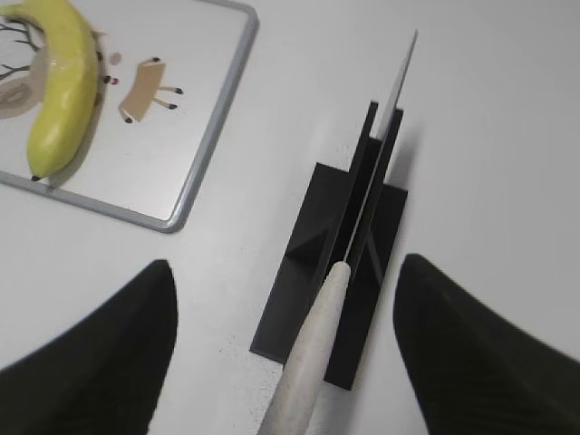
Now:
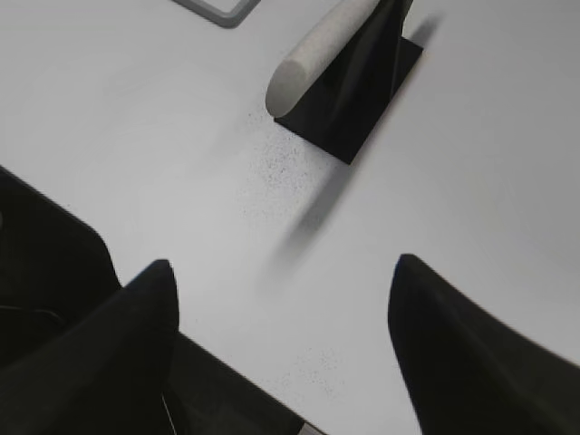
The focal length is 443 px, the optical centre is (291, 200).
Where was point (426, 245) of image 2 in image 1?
out of view
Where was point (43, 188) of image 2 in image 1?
out of view
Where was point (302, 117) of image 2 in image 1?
[281, 341]
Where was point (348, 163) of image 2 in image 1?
[348, 389]
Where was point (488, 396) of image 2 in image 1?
on the gripper
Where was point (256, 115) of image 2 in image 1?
[229, 349]
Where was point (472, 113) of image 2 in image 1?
[484, 270]
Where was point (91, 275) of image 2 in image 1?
out of view
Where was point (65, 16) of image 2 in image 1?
out of view
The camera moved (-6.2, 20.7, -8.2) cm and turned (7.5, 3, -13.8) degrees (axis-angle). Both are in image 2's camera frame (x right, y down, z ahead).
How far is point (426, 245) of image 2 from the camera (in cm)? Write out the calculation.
In image 1: out of view, so can't triangulate
Estimated depth ≈ 35.4 cm
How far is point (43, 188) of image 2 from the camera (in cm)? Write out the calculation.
In image 1: out of view, so can't triangulate
Estimated depth ≈ 33.8 cm
